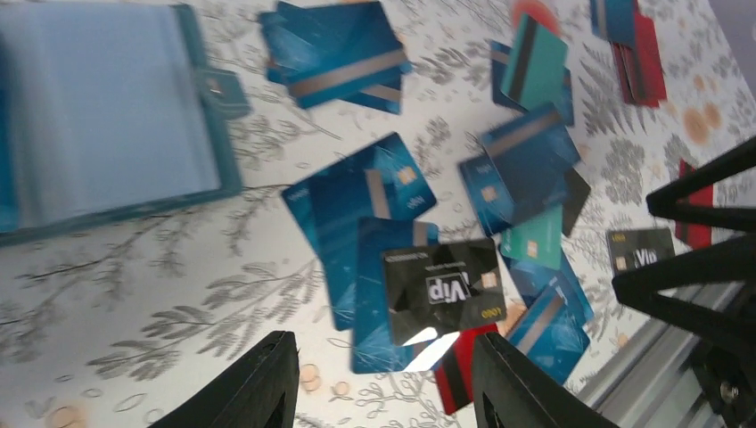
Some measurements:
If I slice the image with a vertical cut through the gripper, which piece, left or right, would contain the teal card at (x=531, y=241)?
right
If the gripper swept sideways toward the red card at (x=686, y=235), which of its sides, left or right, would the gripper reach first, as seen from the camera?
left
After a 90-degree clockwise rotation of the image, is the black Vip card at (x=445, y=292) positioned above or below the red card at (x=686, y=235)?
above
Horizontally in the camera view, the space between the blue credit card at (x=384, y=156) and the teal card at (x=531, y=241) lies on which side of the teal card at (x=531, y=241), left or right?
left
